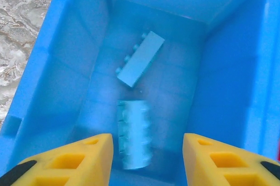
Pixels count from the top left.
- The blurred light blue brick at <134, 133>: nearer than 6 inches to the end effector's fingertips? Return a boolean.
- true
